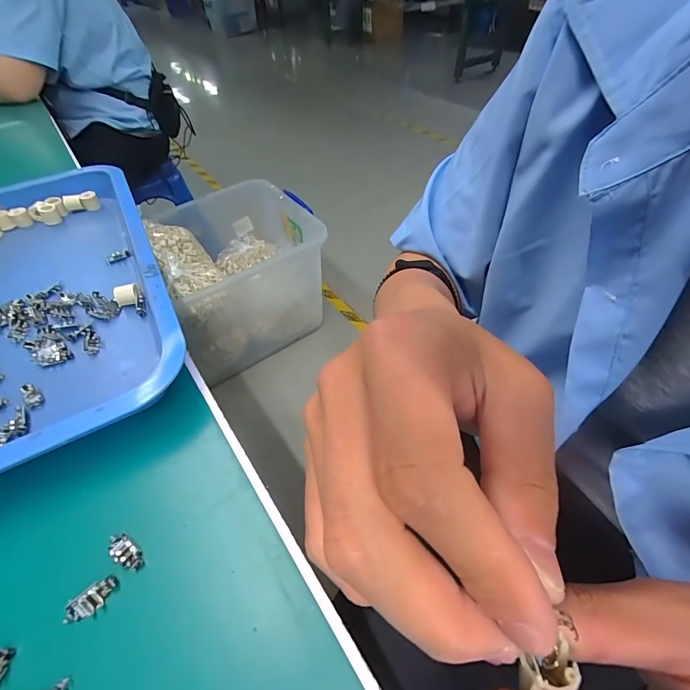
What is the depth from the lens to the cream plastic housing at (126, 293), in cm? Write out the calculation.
Edges: (113, 295), (137, 295)
True size parallel to the image plane ≈ 2.3 cm
Size in pixels = 137 - 113 = 24 px
Focal length ≈ 350 px
Depth = focal length × true size / size in pixels = 350 × 2.3 / 24 = 33.5 cm
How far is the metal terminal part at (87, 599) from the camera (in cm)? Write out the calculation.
Edges: (63, 622), (118, 580)
True size parallel to the image plane ≈ 3.8 cm
Size in pixels = √((118 - 63)² + (622 - 580)²) = 69 px
Depth = focal length × true size / size in pixels = 350 × 3.8 / 69 = 19.3 cm
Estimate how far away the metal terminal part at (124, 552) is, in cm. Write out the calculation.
Edges: (110, 537), (140, 569)
True size parallel to the image plane ≈ 2.6 cm
Size in pixels = √((140 - 110)² + (569 - 537)²) = 44 px
Depth = focal length × true size / size in pixels = 350 × 2.6 / 44 = 20.7 cm
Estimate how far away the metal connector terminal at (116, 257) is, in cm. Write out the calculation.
Edges: (106, 261), (129, 252)
True size parallel to the image plane ≈ 2.8 cm
Size in pixels = √((129 - 106)² + (261 - 252)²) = 25 px
Depth = focal length × true size / size in pixels = 350 × 2.8 / 25 = 39.2 cm
